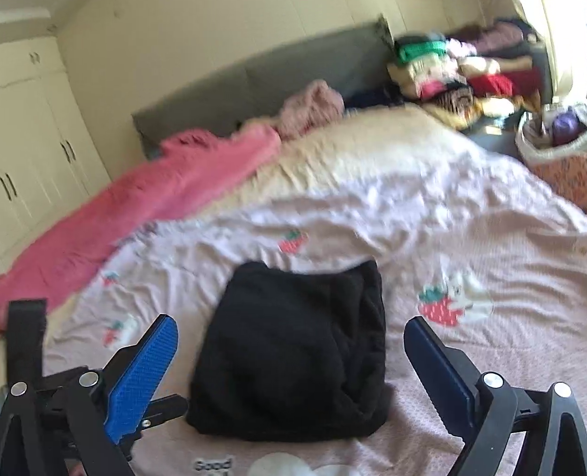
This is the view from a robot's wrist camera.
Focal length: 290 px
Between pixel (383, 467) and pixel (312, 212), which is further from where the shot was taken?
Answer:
pixel (312, 212)
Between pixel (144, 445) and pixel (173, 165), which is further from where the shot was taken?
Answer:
pixel (173, 165)
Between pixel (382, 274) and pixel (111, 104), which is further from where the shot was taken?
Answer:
pixel (111, 104)
